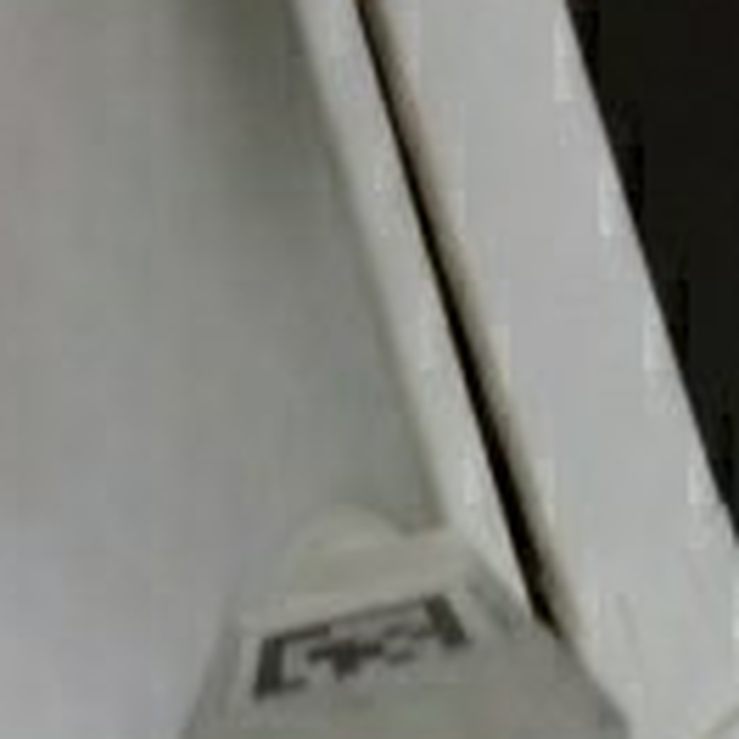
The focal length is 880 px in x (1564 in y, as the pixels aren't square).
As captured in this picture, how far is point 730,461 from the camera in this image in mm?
144

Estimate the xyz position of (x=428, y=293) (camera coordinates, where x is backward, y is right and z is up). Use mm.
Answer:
(-114, 8, 5)

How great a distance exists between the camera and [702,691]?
118 millimetres

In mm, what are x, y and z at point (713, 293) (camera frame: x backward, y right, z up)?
(-143, 55, 7)

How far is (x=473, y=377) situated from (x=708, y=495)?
3.2 cm

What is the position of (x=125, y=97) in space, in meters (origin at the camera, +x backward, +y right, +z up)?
(-0.139, -0.038, 0.024)

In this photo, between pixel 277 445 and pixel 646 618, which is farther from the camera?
pixel 277 445

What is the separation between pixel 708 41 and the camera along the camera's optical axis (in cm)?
14.3

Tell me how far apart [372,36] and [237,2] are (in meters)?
0.031

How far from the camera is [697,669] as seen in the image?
0.118 meters

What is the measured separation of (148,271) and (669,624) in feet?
0.272

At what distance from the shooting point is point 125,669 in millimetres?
141

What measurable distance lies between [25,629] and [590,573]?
8.9 centimetres

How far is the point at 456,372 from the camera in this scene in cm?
11.4

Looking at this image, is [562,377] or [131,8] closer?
[562,377]

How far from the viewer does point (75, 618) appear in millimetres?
141

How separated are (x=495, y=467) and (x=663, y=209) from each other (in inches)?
1.69

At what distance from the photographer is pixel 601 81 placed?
14.2 cm

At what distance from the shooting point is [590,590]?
4.60 inches

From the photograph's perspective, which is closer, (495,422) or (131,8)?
(495,422)
